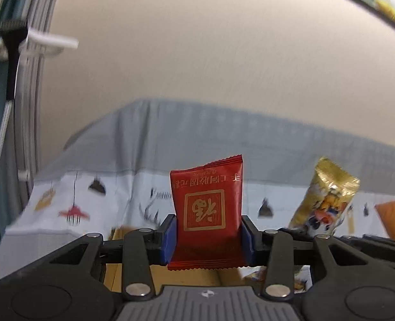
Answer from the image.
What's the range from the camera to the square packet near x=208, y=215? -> ~13.0 cm
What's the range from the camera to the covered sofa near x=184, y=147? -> ~79.1 cm
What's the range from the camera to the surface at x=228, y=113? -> ~86.4 cm
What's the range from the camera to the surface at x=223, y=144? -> ~82.2 cm
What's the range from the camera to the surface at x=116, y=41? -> ~86.9 cm
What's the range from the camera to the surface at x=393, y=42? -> ~94.3 cm
